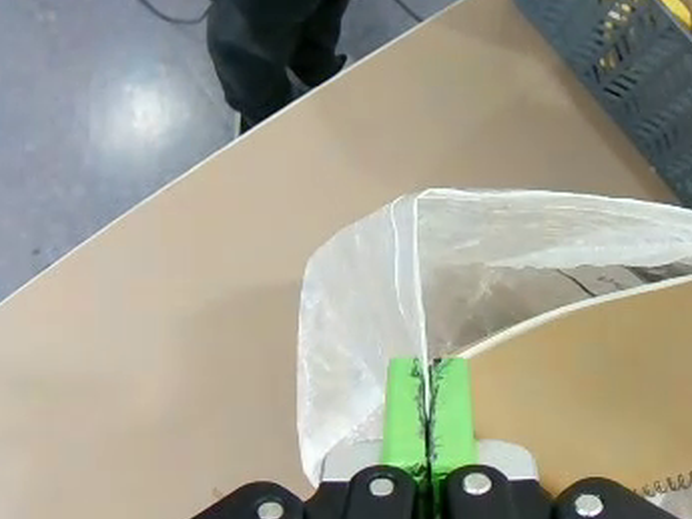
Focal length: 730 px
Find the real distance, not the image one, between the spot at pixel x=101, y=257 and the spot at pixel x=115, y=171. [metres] 0.957m
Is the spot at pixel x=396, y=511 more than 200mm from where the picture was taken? no
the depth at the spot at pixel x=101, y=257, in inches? 16.6in
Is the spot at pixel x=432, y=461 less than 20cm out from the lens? yes
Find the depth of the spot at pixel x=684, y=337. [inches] 7.4in
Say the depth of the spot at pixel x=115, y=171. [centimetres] 132.0cm
